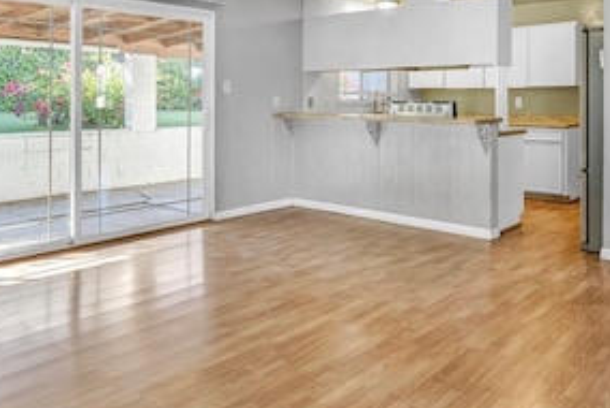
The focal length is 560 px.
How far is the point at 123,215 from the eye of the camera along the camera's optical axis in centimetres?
590

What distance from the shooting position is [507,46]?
5051 mm

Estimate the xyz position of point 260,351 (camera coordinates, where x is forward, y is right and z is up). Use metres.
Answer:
(3.13, -0.19, -0.72)

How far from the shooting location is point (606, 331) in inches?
121

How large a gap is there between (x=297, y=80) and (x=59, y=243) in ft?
10.2

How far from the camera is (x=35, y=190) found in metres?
5.22

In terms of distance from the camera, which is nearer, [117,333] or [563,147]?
[117,333]

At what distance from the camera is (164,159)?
5.88m

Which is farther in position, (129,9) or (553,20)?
(553,20)

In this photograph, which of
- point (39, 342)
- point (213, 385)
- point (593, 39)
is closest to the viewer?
point (213, 385)

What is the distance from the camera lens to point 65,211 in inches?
213

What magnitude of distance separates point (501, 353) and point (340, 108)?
5053 mm

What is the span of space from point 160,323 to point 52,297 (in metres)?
0.97

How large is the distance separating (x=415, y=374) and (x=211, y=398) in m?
0.91

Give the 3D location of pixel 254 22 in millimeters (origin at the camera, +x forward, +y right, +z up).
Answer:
(6335, -551, 2085)

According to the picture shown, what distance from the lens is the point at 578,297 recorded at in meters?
3.58

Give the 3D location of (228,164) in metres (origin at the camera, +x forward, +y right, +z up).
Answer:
(6.35, -0.78, 0.48)

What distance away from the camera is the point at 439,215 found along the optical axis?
5515 mm

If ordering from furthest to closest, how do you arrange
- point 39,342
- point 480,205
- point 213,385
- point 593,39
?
point 480,205
point 593,39
point 39,342
point 213,385

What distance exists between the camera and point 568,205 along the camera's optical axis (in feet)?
21.4

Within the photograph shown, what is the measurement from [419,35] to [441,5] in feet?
1.27

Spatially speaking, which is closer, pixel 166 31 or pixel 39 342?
pixel 39 342

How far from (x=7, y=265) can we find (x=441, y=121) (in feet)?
12.3
